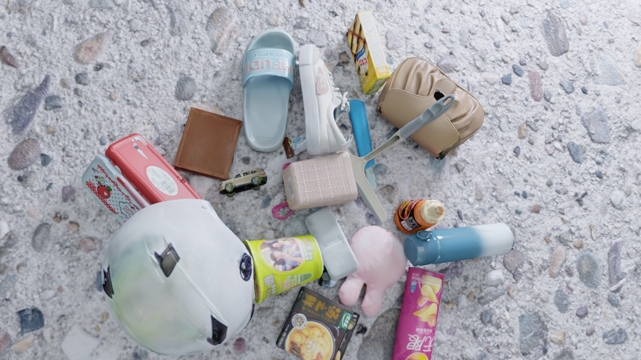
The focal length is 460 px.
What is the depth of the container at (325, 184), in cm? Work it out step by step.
Edges: (284, 189), (354, 175)
Real size ≈ 13.0 cm
Apparent size = sqrt((354 - 284)^2 + (189 - 175)^2) = 71 px
Depth = focal length * real size / apparent size = 460 * 13.0 / 71 = 84.2 cm
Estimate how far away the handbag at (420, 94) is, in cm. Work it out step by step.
Edges: (392, 72), (474, 134)
Real size ≈ 20.4 cm
Apparent size = sqrt((474 - 392)^2 + (134 - 72)^2) = 103 px
Depth = focal length * real size / apparent size = 460 * 20.4 / 103 = 91.1 cm
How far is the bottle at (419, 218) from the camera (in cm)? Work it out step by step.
Edges: (395, 222), (443, 206)
Real size ≈ 9.4 cm
Apparent size = sqrt((443 - 395)^2 + (222 - 206)^2) = 51 px
Depth = focal length * real size / apparent size = 460 * 9.4 / 51 = 84.8 cm
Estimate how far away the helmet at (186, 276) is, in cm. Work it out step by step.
Edges: (177, 199), (177, 355)
Real size ≈ 23.8 cm
Apparent size = 355 - 199 = 156 px
Depth = focal length * real size / apparent size = 460 * 23.8 / 156 = 70.2 cm
